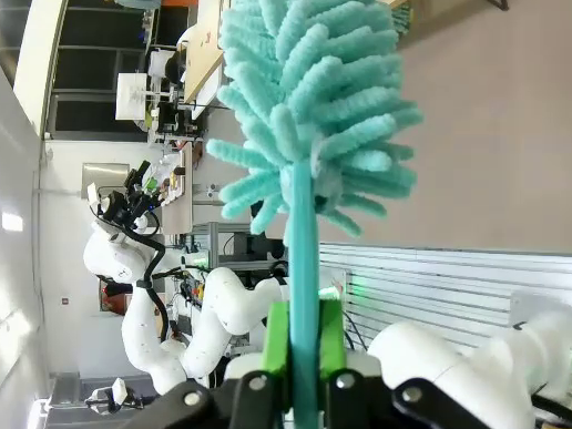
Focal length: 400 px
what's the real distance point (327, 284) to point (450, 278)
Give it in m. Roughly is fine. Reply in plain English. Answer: About 0.5 metres apart.
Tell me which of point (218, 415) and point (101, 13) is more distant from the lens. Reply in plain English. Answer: Point (101, 13).
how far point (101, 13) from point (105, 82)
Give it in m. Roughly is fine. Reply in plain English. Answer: Around 1.1 metres.
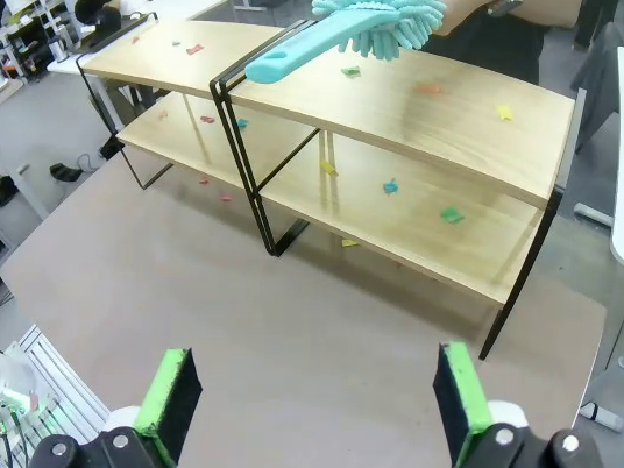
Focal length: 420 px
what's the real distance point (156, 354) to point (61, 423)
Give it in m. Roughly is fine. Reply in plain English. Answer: About 0.3 metres apart.
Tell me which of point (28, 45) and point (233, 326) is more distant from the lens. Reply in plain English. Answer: Point (28, 45).
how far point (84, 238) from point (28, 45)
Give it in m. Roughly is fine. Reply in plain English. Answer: Around 4.7 metres.
